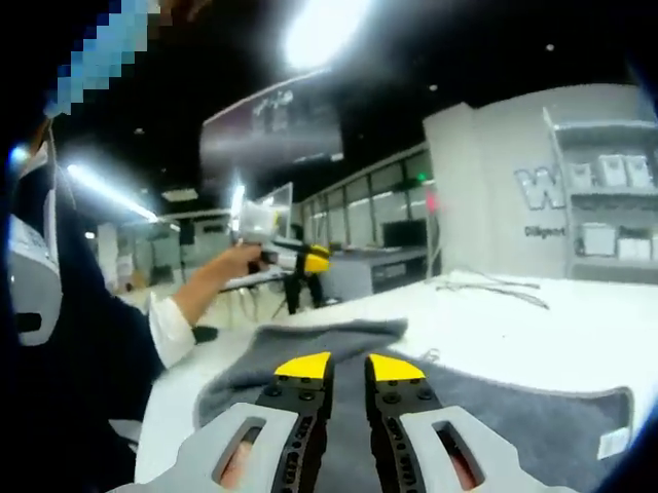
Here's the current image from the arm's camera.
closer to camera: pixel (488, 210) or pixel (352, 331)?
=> pixel (352, 331)
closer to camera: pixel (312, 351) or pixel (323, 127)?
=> pixel (312, 351)
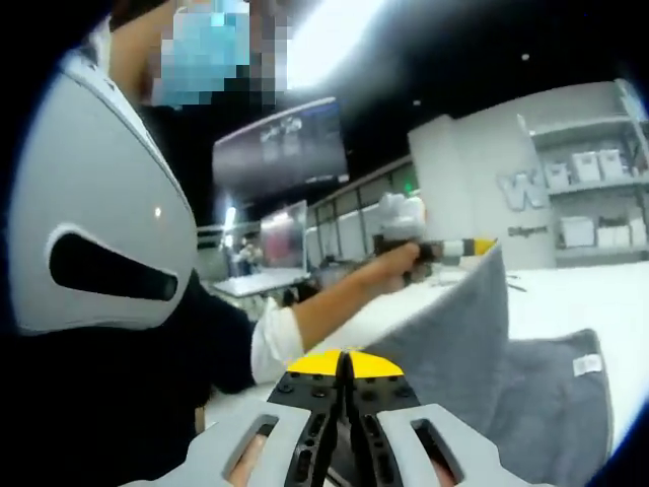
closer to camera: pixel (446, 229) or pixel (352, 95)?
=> pixel (352, 95)
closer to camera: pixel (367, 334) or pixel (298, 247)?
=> pixel (367, 334)
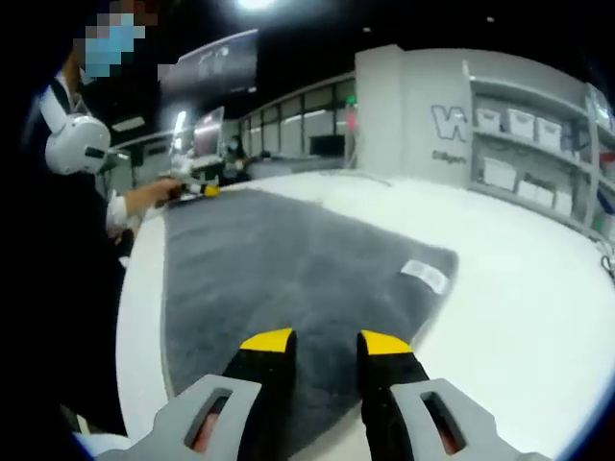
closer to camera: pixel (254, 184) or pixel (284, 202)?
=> pixel (284, 202)
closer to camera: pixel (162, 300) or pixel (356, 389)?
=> pixel (356, 389)
